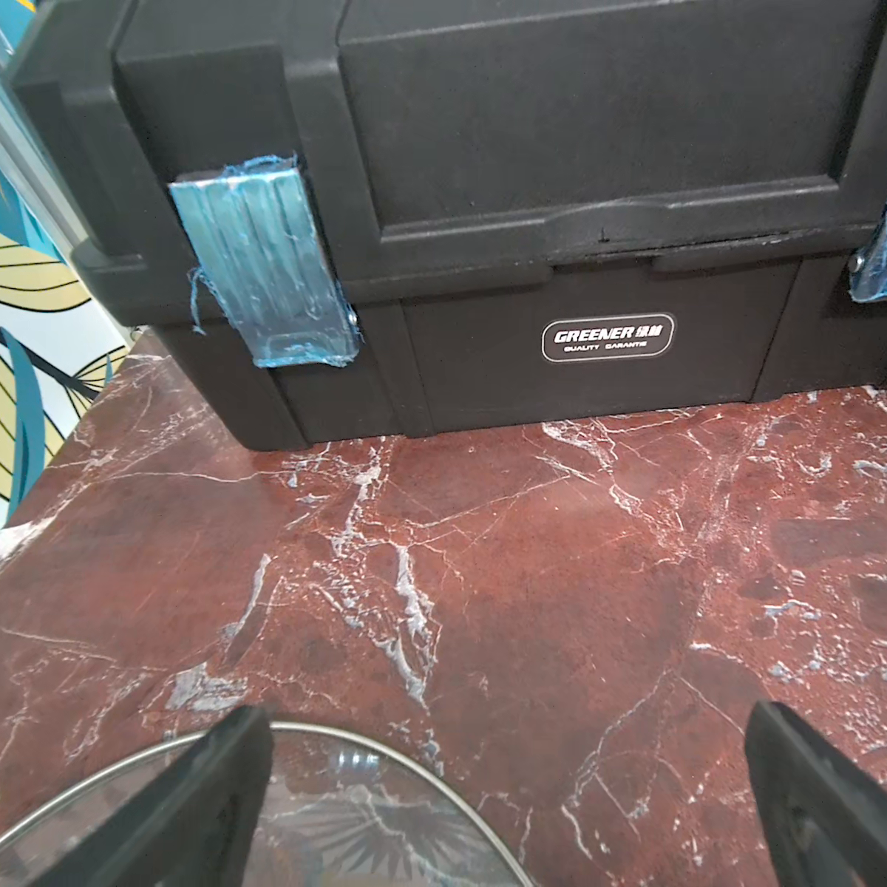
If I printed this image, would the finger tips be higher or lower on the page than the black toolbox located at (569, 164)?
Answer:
lower
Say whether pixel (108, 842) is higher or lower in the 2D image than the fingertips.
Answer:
lower
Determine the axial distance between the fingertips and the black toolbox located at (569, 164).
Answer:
approx. 13.4cm
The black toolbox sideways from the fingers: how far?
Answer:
right by 2.2cm
